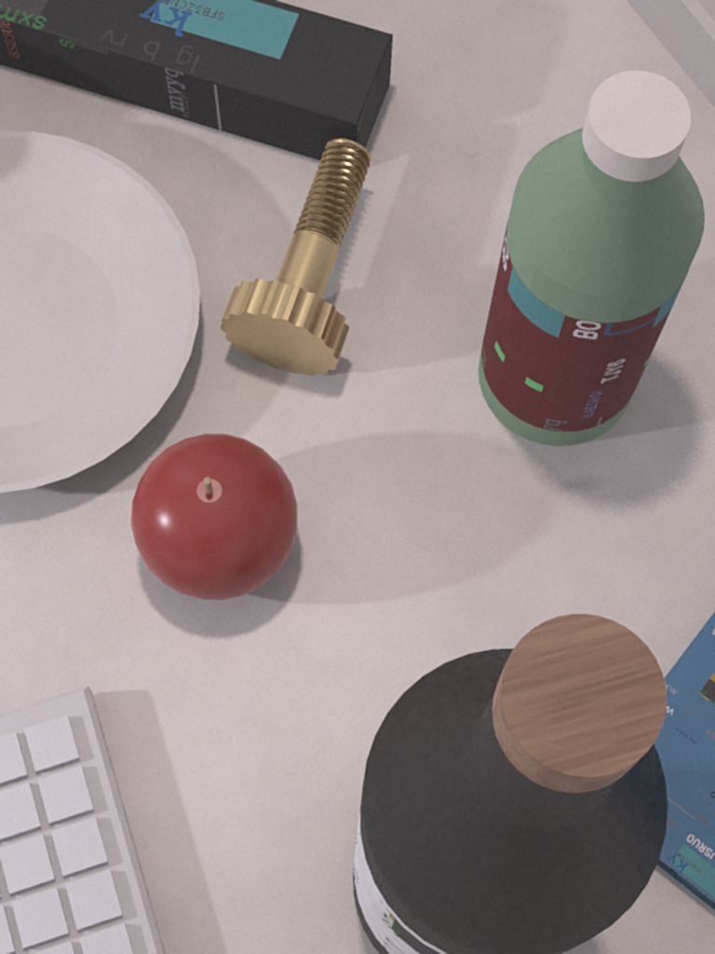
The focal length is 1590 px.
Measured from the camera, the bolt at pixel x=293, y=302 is 59.6 centimeters away.
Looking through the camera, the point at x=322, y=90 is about 64.1 centimeters away.
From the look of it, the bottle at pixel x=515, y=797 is 31.9 centimeters from the camera.
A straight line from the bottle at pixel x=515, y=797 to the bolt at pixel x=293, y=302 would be 31.0 centimeters long.
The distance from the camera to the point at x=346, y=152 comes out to 63.7 centimeters.
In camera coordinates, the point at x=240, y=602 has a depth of 60.4 centimeters.
